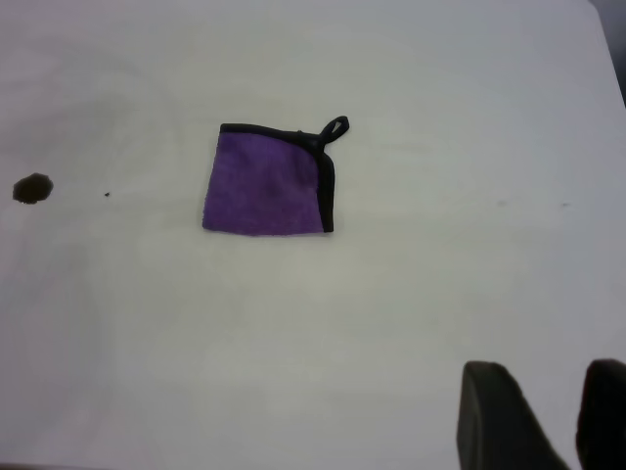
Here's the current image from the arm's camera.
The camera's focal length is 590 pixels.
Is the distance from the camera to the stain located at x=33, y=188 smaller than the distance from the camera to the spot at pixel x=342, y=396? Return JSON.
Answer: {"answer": false}
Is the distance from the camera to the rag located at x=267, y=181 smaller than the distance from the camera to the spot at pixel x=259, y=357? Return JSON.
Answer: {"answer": false}
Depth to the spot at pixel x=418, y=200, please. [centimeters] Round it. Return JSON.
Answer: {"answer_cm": 56}
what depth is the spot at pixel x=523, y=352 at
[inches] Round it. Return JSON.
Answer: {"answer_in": 19}
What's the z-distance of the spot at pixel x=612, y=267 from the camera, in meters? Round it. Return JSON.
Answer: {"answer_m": 0.53}
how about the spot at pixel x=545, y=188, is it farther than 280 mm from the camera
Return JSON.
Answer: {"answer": true}
